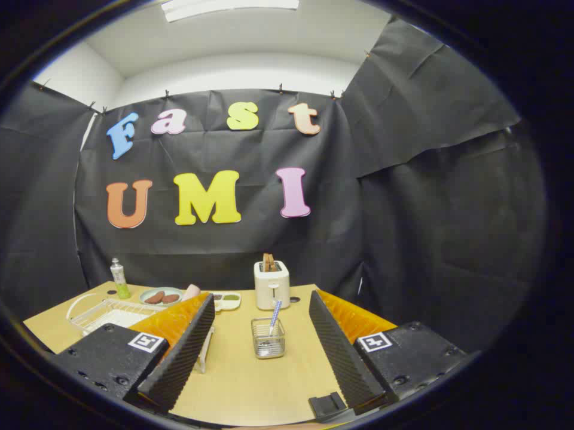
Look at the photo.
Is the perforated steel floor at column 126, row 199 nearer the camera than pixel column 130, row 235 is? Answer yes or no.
This photo doesn't show any perforated steel floor.
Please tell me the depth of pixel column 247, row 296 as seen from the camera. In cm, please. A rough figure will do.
75 centimeters
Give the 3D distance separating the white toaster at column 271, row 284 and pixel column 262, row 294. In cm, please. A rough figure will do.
6 centimeters
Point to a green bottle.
column 119, row 279
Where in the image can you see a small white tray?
column 228, row 300
